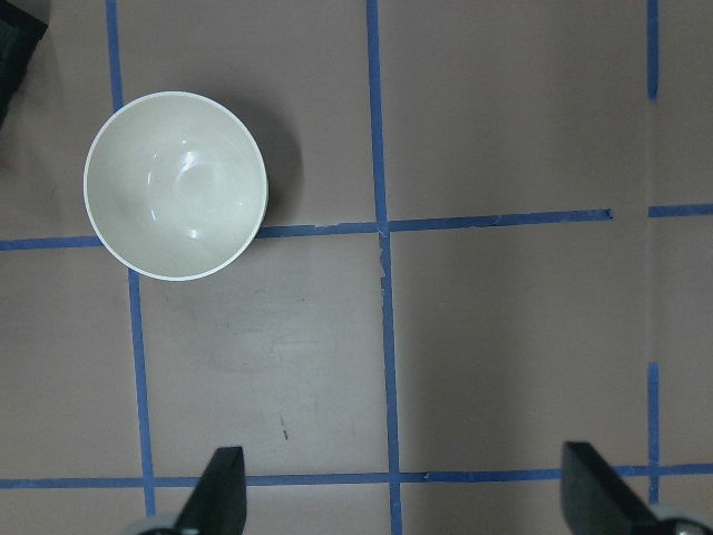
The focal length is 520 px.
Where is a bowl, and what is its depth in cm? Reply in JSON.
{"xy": [176, 184], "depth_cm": 47.6}
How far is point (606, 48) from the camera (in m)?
0.448
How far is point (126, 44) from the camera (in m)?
0.471
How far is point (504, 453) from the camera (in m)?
0.484
